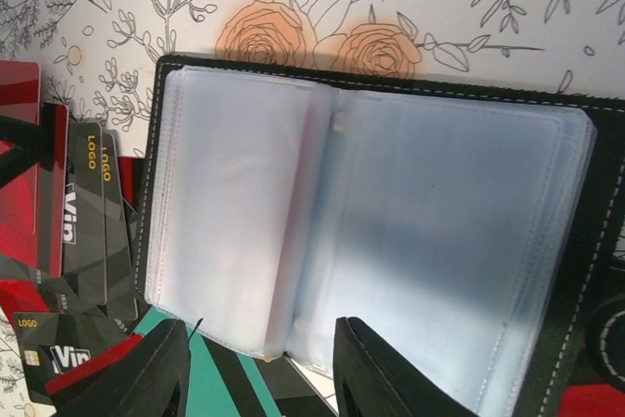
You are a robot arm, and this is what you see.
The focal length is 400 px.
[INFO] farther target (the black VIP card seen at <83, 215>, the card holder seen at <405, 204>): The black VIP card
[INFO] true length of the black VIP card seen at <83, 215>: 8.6 cm
